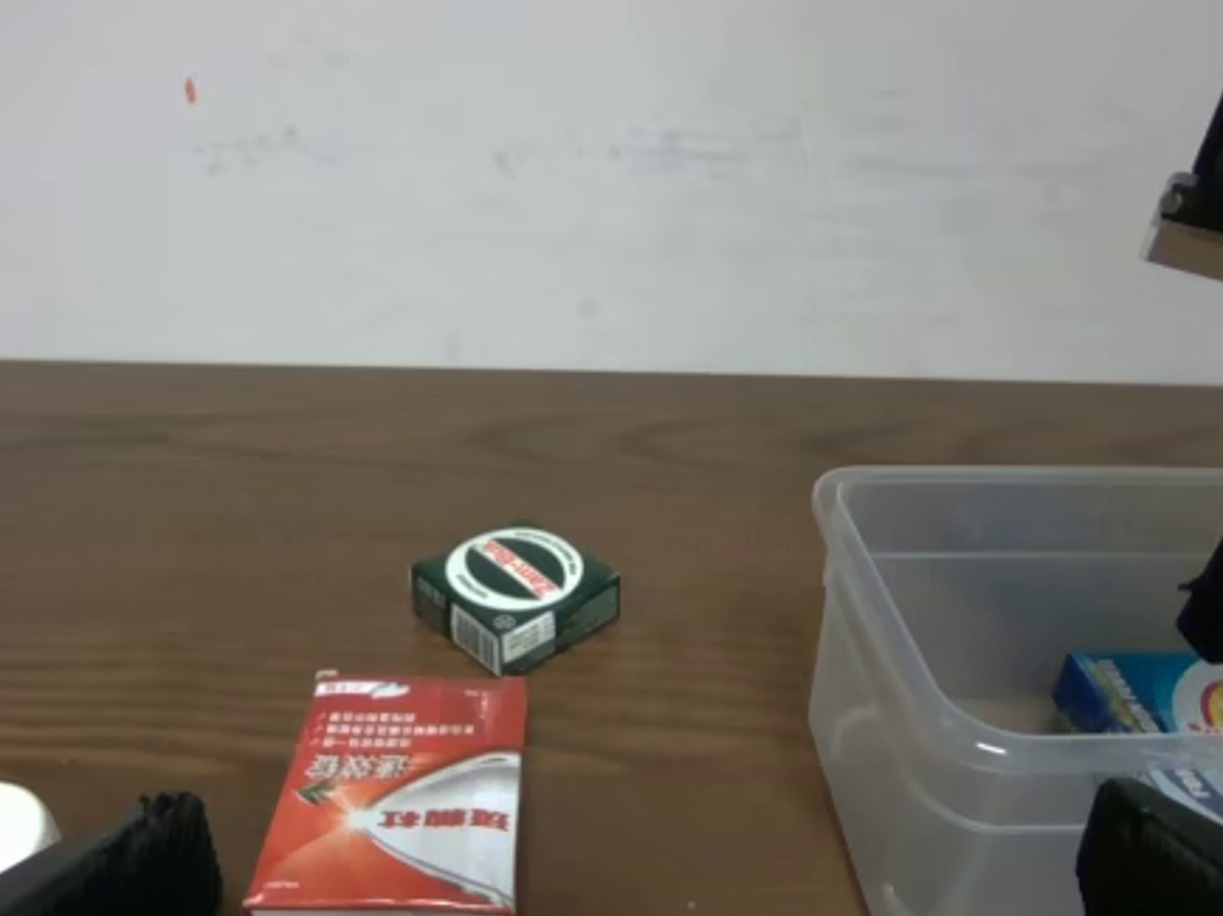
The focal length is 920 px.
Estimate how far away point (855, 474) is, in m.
0.304
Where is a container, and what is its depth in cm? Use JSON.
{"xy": [1004, 567], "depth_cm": 33.1}
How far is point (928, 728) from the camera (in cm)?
22.2
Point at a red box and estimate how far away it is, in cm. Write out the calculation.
Location: (384, 863)
Endpoints: (275, 816), (517, 827)
Apparent size = sqrt((517 - 275)**2 + (827 - 816)**2) = 242 px
Real size ~ 7.0 cm
Depth = focal length * real size / apparent size = 920 * 7.0 / 242 = 26.6 cm
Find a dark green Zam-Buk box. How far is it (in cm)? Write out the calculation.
Location: (517, 593)
Endpoints: (440, 633), (591, 558)
Apparent size = sqrt((591 - 440)**2 + (633 - 558)**2) = 169 px
Real size ~ 6.9 cm
Depth = focal length * real size / apparent size = 920 * 6.9 / 169 = 37.6 cm
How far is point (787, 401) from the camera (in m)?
0.594
